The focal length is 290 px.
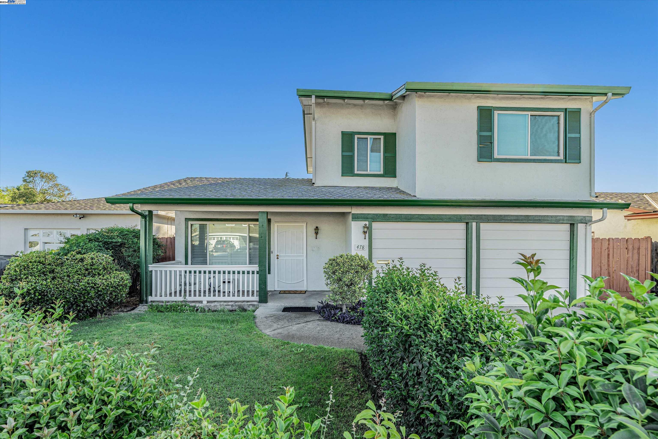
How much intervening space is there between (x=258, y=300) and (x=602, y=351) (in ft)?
26.2

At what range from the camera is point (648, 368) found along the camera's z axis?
2.57 ft

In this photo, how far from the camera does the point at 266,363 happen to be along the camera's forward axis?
4.45m

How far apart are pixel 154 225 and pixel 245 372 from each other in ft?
40.2

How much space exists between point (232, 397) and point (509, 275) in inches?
300

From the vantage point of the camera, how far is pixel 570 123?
8.44m

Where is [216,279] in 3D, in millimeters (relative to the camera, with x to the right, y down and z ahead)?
(-3229, 1726, 8305)

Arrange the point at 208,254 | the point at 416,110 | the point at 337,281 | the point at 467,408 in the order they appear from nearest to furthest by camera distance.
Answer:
1. the point at 467,408
2. the point at 337,281
3. the point at 416,110
4. the point at 208,254

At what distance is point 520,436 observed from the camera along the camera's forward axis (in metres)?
0.93

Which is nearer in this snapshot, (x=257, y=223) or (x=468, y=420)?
(x=468, y=420)

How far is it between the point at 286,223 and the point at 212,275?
2881 millimetres

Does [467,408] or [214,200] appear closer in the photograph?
[467,408]

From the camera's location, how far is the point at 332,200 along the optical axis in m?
7.79

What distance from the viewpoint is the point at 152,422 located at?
4.97 ft

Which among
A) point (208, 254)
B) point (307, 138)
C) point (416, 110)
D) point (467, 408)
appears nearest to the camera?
point (467, 408)

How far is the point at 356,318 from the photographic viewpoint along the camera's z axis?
21.6 ft

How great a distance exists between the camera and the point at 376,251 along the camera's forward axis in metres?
8.25

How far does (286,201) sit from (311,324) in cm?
324

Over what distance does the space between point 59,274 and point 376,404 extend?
7339 millimetres

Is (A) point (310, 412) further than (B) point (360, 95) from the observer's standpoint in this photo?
No

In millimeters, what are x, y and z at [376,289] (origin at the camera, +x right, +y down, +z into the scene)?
(667, 976, 4059)

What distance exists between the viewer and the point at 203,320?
660cm

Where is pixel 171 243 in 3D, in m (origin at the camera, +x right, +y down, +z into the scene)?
(-6.78, 1.04, 12.45)
